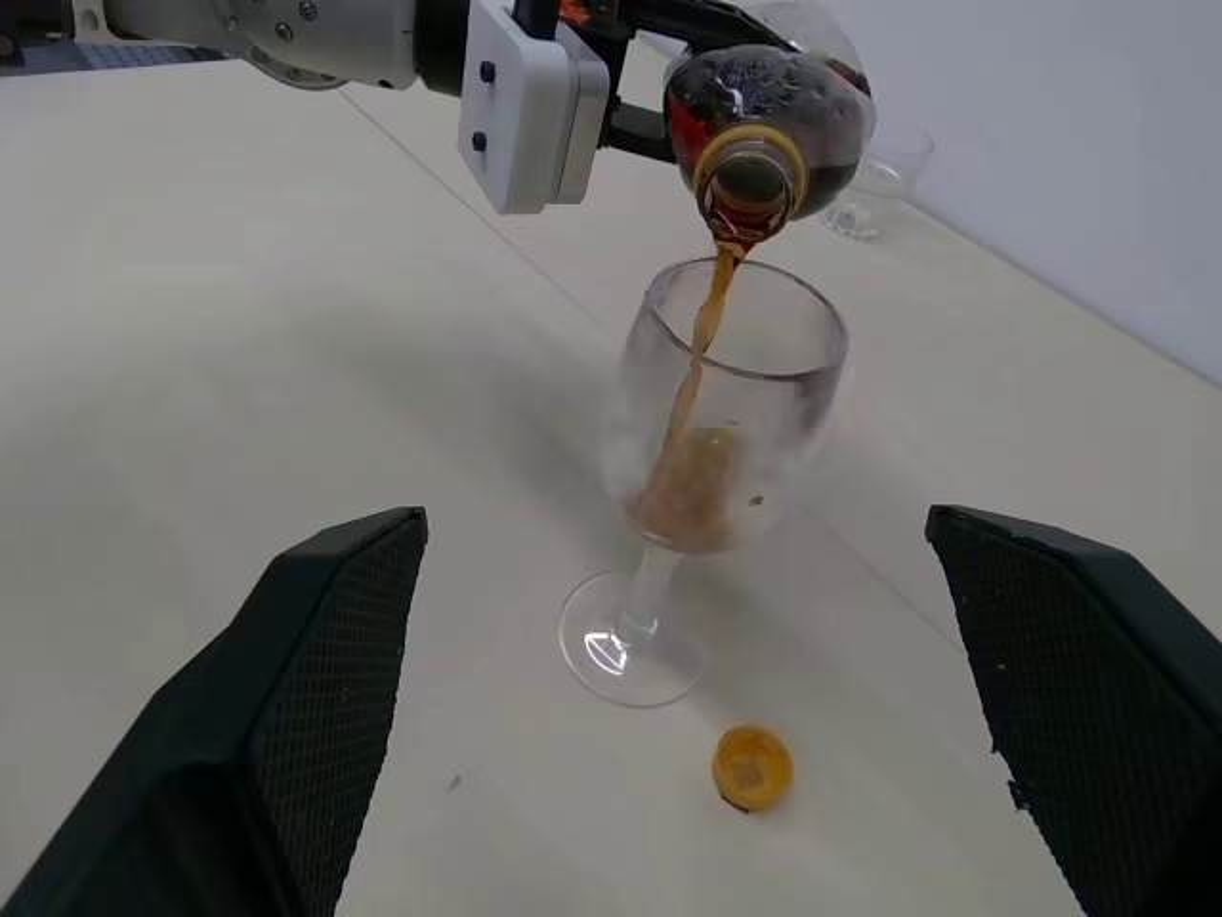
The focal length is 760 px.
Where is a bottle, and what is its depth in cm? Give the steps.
Pixel: (770, 125)
Edges: (736, 47), (813, 211)
Span in the image = √((813 − 736)² + (211 − 47)²) = 181 px
Real span ≈ 4.9 cm
Depth = focal length × real span ÷ span in the image = 760 × 4.9 ÷ 181 = 20.6 cm
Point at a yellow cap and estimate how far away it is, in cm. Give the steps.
Pixel: (753, 765)
Edges: (752, 726), (752, 810)
Span in the image = 810 − 726 = 84 px
Real span ≈ 3.0 cm
Depth = focal length × real span ÷ span in the image = 760 × 3.0 ÷ 84 = 27.1 cm
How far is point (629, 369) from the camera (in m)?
0.22
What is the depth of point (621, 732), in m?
0.30
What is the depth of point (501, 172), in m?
0.23
